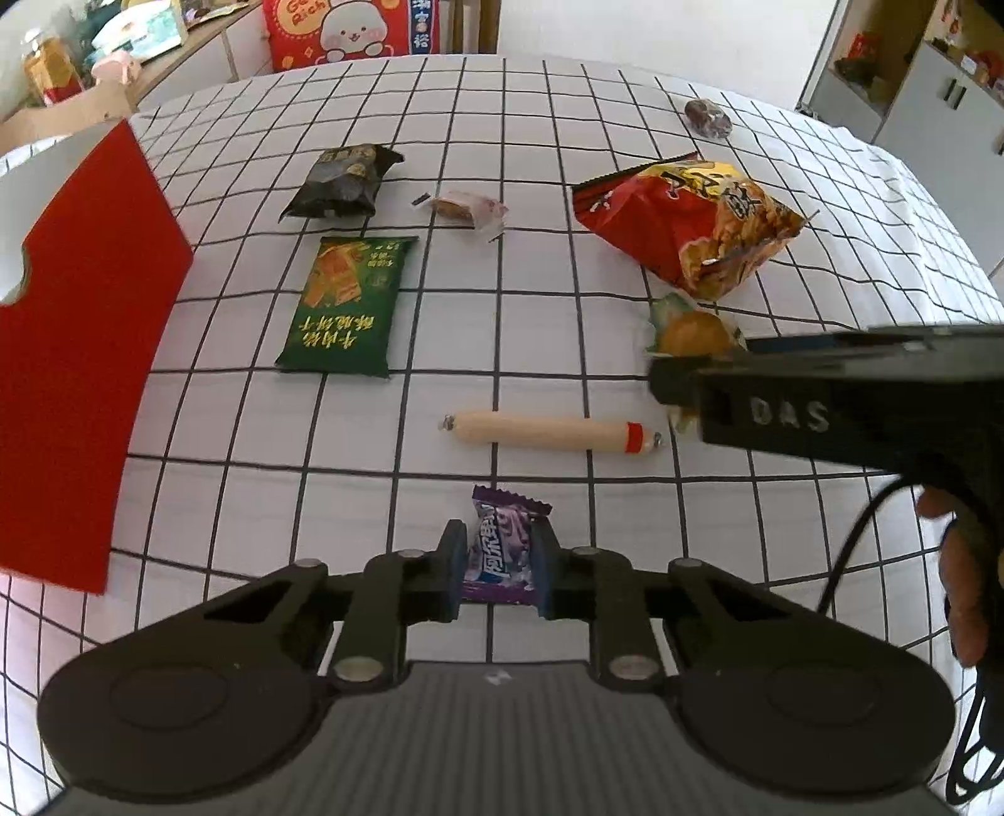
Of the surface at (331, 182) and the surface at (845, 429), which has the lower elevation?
surface at (331, 182)
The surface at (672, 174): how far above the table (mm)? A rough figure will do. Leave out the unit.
53
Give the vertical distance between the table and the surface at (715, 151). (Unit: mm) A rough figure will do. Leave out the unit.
0
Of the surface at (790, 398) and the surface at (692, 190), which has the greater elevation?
surface at (790, 398)
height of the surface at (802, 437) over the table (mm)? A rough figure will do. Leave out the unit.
102
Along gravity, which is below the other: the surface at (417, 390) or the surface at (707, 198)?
surface at (417, 390)
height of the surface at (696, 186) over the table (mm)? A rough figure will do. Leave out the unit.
57
